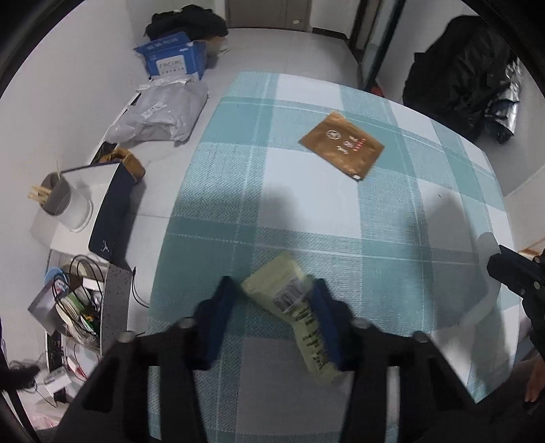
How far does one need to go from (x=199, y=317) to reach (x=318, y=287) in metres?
0.063

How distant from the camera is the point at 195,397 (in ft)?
0.146

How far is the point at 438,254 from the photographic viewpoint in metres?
0.142

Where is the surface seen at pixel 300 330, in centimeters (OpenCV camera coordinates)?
(1.7, 5.7, 11.2)

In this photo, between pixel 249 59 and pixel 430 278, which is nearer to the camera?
pixel 430 278

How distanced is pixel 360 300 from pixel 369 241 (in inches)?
1.73

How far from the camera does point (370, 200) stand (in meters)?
0.154

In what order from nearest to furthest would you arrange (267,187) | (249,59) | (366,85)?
(267,187) < (366,85) < (249,59)

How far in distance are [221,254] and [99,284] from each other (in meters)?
0.500

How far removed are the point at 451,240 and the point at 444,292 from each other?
53mm

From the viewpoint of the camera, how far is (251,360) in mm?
111

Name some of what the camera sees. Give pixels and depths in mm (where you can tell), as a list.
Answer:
- pale yellow-green wrapper [293, 307]: 114 mm
- blue carton [174, 58]
- checked teal tablecloth [307, 204]: 149 mm
- grey parcel bag [160, 112]: 592 mm
- dark box [112, 211]: 418 mm
- brown foil sachet [342, 145]: 168 mm

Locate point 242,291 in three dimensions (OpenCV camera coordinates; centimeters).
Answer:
(-1.8, 3.6, 12.5)

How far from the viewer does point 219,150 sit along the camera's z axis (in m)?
0.161

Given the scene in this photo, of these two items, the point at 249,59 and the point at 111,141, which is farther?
the point at 249,59

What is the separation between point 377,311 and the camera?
12.6cm

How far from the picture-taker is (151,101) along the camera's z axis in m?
0.627

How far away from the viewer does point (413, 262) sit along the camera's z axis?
0.139m
